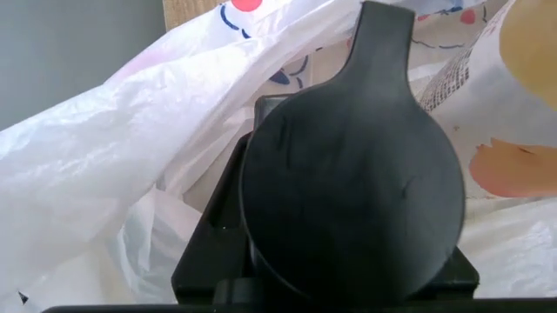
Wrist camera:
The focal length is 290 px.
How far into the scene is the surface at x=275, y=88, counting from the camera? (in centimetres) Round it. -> Close to 20 cm.
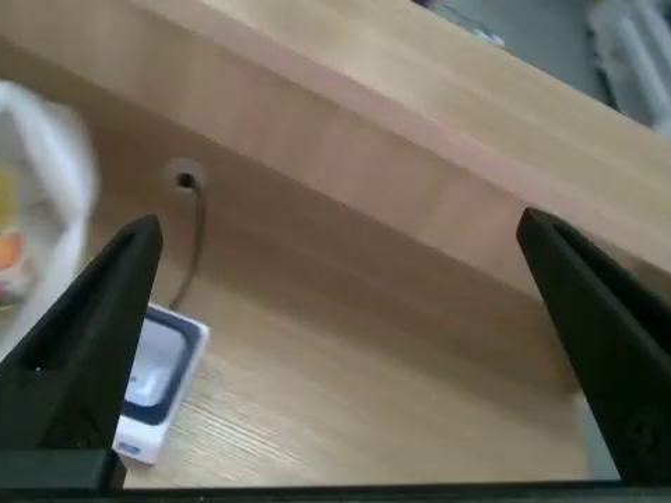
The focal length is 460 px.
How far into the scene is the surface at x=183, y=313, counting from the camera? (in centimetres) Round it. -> Close to 47 cm.
